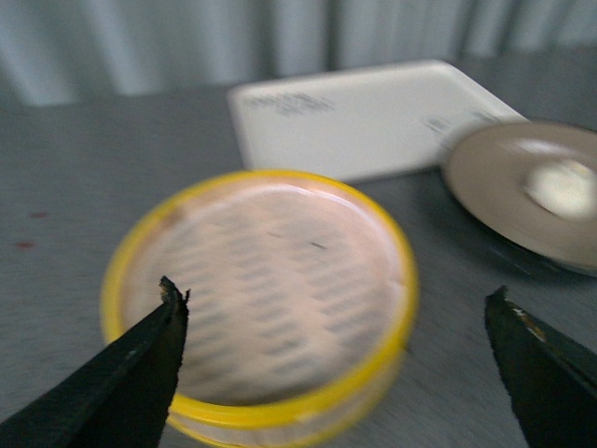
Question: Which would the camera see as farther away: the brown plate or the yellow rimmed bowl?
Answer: the brown plate

